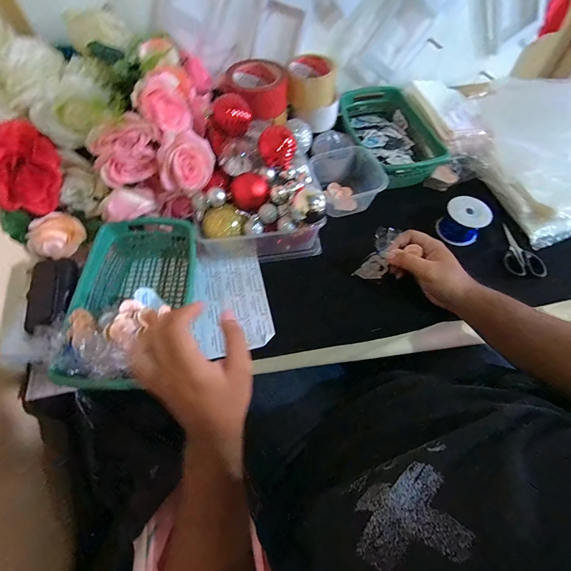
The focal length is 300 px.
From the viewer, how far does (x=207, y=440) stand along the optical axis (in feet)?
0.934

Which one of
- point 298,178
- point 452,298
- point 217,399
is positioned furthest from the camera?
point 298,178

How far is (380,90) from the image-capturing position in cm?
63.2

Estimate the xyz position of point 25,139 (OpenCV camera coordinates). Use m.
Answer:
(-0.330, -0.185, 0.381)

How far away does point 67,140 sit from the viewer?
0.409 meters

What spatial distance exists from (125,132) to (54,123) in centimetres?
10.5

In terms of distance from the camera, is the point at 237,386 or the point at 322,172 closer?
the point at 237,386

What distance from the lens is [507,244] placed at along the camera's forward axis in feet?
1.689

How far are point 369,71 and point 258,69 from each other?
0.768ft

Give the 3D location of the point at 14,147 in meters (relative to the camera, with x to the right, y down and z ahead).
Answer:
(-0.339, -0.173, 0.377)

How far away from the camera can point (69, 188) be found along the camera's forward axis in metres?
0.424

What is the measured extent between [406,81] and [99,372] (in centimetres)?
75.7

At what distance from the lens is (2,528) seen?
363 millimetres

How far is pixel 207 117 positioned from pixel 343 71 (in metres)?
0.356

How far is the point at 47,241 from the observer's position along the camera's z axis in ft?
1.421

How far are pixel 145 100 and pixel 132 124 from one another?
34 mm

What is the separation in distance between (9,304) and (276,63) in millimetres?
557

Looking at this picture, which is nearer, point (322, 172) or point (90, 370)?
point (90, 370)

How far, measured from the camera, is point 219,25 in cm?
50.4

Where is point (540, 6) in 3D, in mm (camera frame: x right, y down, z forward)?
(489, -536, 578)

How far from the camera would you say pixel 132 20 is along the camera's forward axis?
48.2 cm

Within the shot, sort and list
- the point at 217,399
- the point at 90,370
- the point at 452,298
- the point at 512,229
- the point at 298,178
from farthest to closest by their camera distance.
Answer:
the point at 512,229 → the point at 298,178 → the point at 452,298 → the point at 90,370 → the point at 217,399

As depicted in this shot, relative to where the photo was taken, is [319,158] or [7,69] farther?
[319,158]
